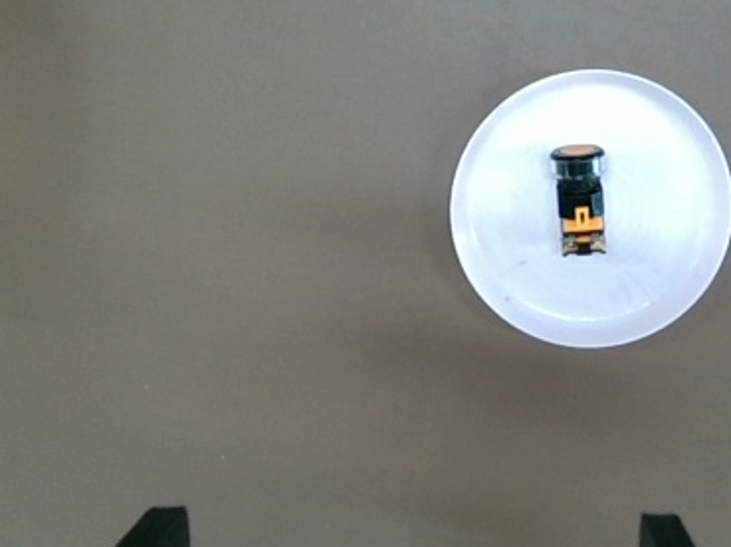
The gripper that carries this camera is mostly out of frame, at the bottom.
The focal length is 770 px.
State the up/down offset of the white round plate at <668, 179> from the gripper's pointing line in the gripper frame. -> up by 0.068 metres
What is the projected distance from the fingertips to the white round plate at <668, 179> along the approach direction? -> 0.354 metres
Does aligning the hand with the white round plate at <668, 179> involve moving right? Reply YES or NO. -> YES
